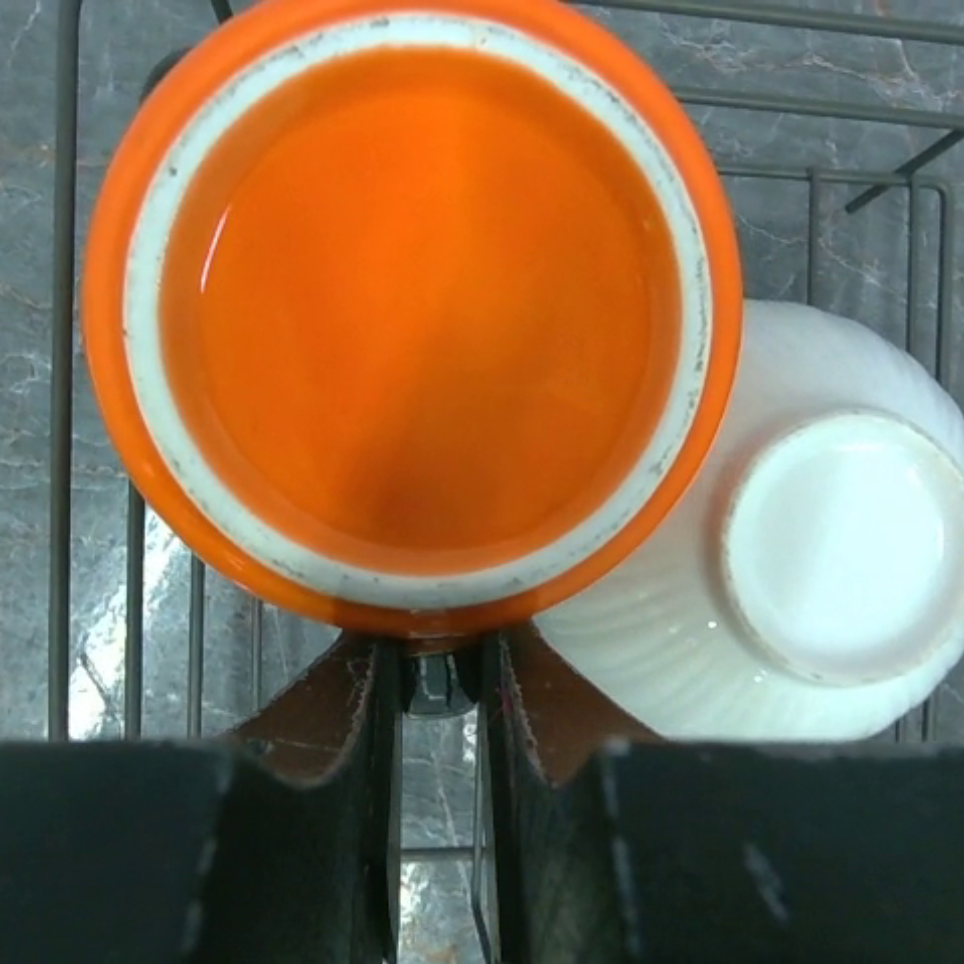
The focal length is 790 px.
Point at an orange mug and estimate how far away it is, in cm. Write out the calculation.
Pixel: (411, 314)
Edges: (83, 316), (739, 316)
Size in the image = 739 - 83 = 656 px
Real size ~ 7.7 cm
Distance = focal length * real size / size in the image = 790 * 7.7 / 656 = 9.3 cm
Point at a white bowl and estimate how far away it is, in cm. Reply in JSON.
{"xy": [822, 552], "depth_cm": 15.0}
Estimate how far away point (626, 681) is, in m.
0.168
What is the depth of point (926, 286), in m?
0.250
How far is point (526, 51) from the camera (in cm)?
8.6
